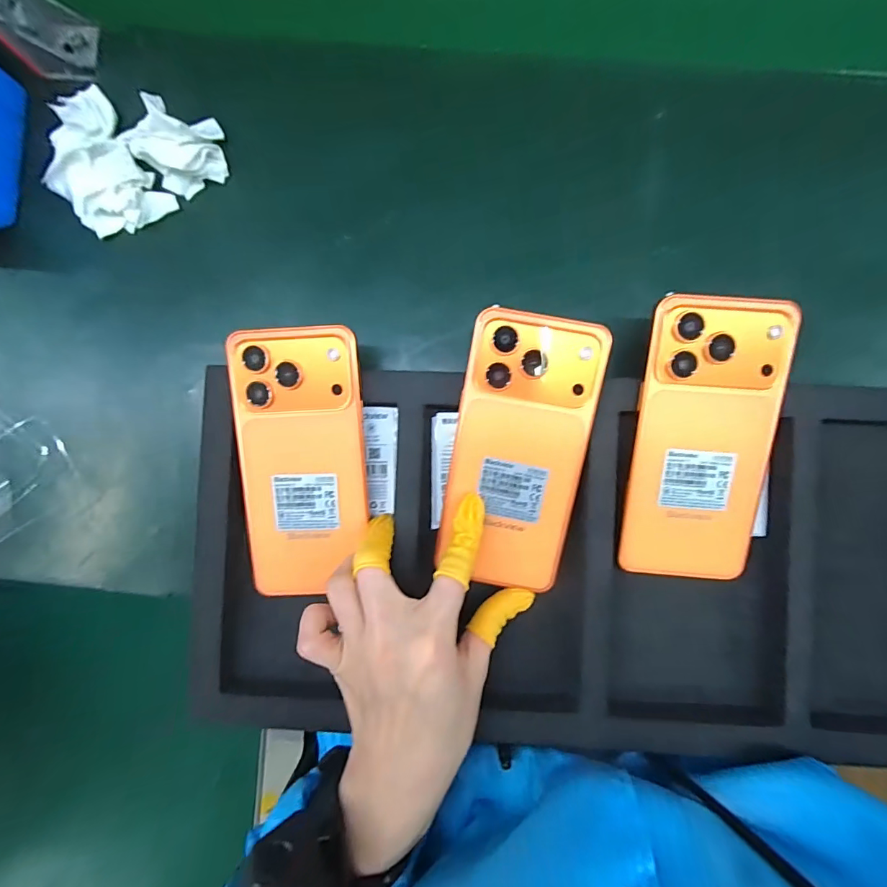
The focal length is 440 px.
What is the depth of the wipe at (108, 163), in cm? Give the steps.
Edge pixels: (50, 105), (136, 232)
True size parallel to the image plane ~ 10.4 cm
Size in the image = sqrt((136 - 50)**2 + (232 - 105)**2) = 153 px
Depth = focal length * true size / size in the image = 440 * 10.4 / 153 = 29.9 cm
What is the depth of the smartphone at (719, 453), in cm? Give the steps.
Edge pixels: (732, 296), (682, 576)
True size parallel to the image plane ~ 16.4 cm
Size in the image = sqrt((732 - 682)**2 + (576 - 296)**2) = 284 px
Depth = focal length * true size / size in the image = 440 * 16.4 / 284 = 25.4 cm
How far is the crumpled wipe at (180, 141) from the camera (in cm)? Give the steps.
Edge pixels: (123, 132), (224, 183)
True size parallel to the image plane ~ 7.4 cm
Size in the image = sqrt((224 - 123)**2 + (183 - 132)**2) = 113 px
Depth = focal length * true size / size in the image = 440 * 7.4 / 113 = 28.8 cm
